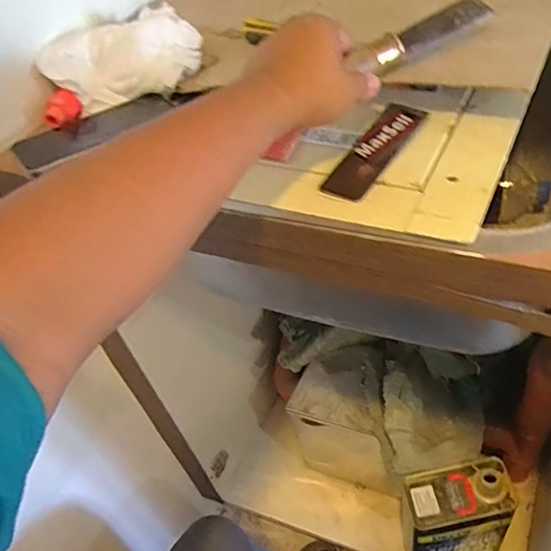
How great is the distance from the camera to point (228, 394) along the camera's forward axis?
1054 millimetres

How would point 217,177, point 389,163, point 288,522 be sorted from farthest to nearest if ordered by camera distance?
point 288,522 → point 389,163 → point 217,177

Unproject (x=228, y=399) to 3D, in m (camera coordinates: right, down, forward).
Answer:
(-0.094, 0.256, 1.057)

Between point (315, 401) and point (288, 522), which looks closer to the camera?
point (315, 401)

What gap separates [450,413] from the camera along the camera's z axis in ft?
2.616

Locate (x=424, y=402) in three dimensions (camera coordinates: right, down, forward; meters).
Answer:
(0.244, 0.207, 0.803)

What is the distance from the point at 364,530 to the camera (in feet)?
3.101

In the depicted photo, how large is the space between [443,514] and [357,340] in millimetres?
337

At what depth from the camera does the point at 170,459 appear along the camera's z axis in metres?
0.968

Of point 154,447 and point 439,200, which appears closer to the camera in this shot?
point 439,200

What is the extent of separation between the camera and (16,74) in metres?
0.585

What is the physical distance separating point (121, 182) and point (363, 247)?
195 millimetres

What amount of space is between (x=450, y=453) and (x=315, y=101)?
1.960ft

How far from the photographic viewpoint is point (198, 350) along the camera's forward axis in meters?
0.962

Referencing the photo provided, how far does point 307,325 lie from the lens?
0.941 m

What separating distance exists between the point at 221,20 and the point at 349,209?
396 mm

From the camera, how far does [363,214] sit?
42.1 centimetres

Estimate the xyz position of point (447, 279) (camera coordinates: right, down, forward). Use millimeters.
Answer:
(136, 3, 395)

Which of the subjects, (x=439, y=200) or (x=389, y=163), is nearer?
(x=439, y=200)

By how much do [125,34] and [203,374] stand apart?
0.581m

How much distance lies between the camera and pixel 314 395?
91.0 centimetres

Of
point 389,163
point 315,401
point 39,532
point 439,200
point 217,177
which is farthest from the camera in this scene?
point 315,401

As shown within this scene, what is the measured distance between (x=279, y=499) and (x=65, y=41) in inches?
33.65
